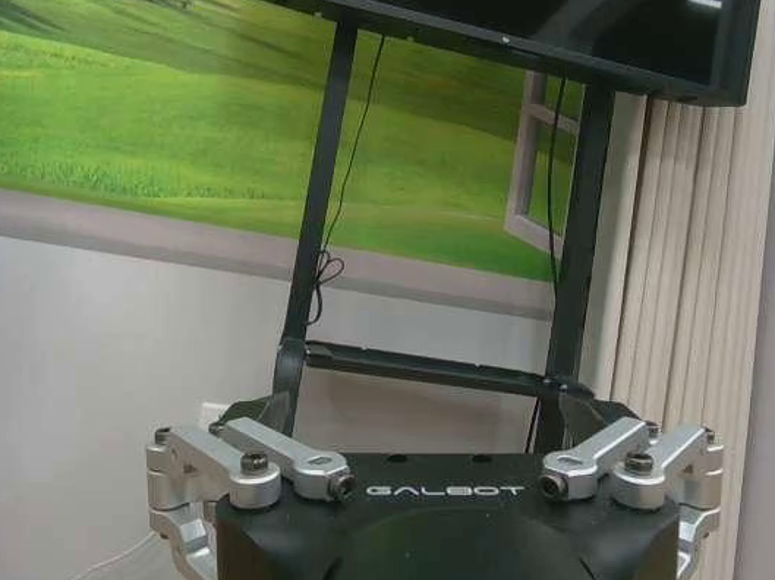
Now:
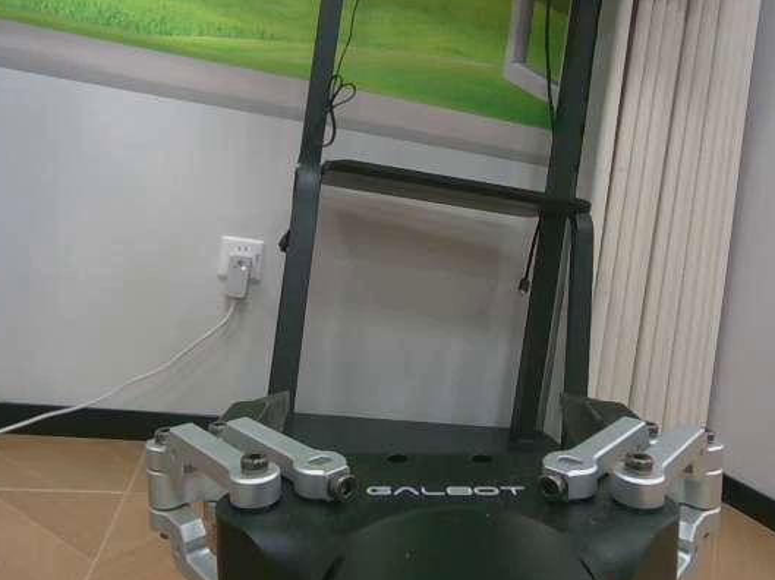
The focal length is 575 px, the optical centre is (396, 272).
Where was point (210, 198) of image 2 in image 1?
[191, 363]
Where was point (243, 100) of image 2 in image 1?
[230, 261]
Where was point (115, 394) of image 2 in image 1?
[77, 575]
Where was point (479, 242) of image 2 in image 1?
[477, 403]
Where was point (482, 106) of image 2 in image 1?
[482, 260]
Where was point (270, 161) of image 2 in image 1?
[256, 323]
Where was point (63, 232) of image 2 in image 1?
[34, 401]
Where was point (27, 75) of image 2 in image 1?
[7, 240]
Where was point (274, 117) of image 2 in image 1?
[261, 277]
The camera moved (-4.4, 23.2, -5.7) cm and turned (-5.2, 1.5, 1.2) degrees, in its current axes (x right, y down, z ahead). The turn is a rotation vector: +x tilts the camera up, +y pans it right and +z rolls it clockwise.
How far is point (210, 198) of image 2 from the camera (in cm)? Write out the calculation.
Same point in image 1: (191, 363)
Lens distortion: small
Corrected for the turn = (191, 363) rotated by (5.2, -1.5, -1.2) degrees = (178, 315)
Shift in y = 315 − 198 = 117 px
Pixels from centre = 315 − 272 = 43 px
Depth = (focal length × move down − pixels from centre × move ahead) / shift = (575 × 23.2 − 43 × (-5.7)) / 117 = (13340 − (-245.1)) / 117 = 13585.1 / 117 = 116.1 cm
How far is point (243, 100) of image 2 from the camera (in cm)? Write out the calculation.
Same point in image 1: (230, 261)
Lens distortion: small
Corrected for the turn = (230, 261) rotated by (5.2, -1.5, -1.2) degrees = (212, 212)
Shift in y = 212 − 100 = 112 px
Pixels from centre = 212 − 272 = -60 px
Depth = (focal length × move down − pixels from centre × move ahead) / shift = (575 × 23.2 − (-60) × (-5.7)) / 112 = (13340 − 342) / 112 = 12998 / 112 = 116.1 cm
